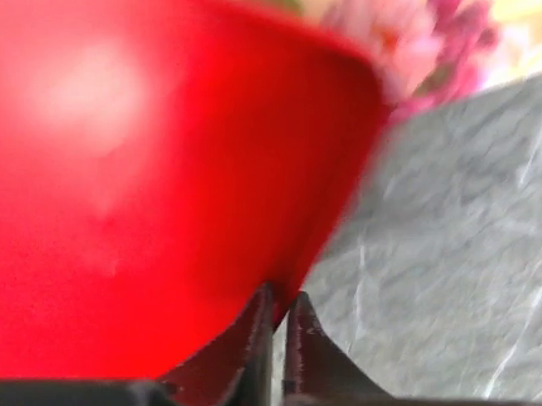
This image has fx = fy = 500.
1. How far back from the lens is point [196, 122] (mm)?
129 millimetres
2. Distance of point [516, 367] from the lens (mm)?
200 millimetres
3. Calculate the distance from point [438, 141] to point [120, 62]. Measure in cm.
8.9 centimetres
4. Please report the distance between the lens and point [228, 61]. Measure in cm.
12.2 centimetres
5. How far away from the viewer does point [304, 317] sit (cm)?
11.5 centimetres
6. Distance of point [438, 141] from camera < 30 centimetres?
yes
